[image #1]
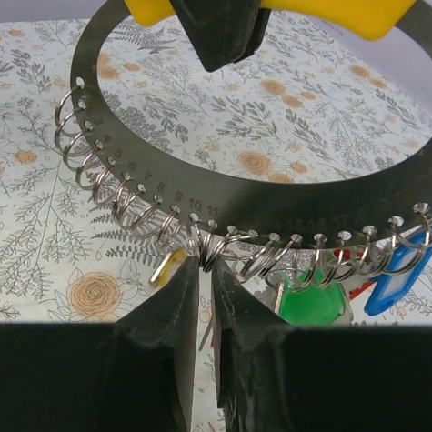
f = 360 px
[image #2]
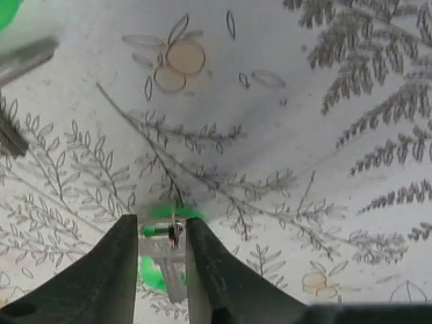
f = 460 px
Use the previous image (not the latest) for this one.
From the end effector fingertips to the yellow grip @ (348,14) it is 4 inches.
